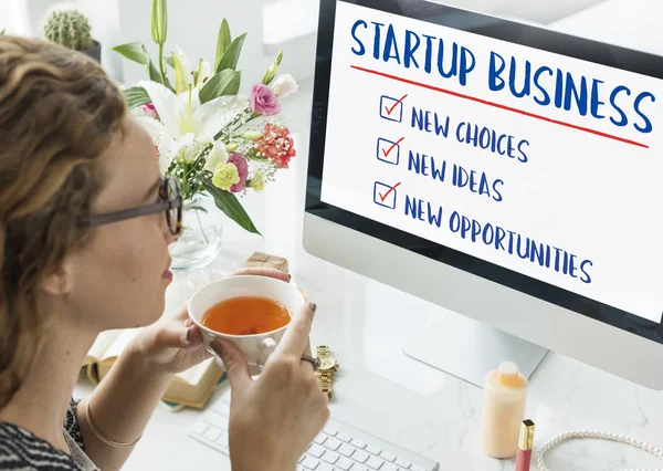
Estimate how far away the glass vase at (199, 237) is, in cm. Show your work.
Opposite edges: (206, 196), (182, 270)
Physical span ≈ 12.5 cm
Span in the image = sqrt((206 - 182)^2 + (270 - 196)^2) = 78 px
Focal length ≈ 850 px
Depth = focal length * physical span / span in the image = 850 * 12.5 / 78 = 136.2 cm
